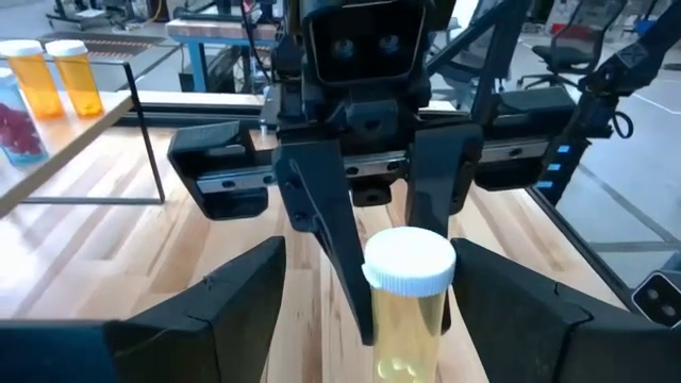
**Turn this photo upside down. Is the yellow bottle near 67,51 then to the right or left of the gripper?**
Right

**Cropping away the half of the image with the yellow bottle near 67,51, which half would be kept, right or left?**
Right

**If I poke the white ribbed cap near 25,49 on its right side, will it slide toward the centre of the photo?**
No

